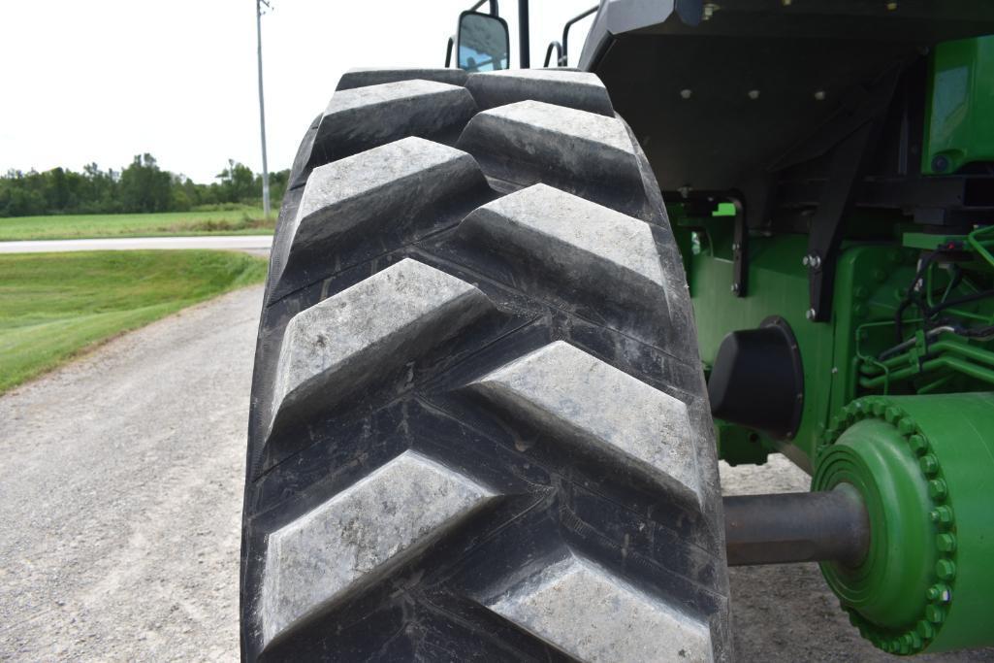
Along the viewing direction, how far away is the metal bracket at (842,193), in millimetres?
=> about 2448 mm
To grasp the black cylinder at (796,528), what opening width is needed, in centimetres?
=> about 11.8 cm
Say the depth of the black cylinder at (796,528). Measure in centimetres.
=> about 216.8 cm
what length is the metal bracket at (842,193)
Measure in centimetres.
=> about 52.4 cm
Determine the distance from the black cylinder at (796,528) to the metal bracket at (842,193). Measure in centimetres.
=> about 69.1 cm
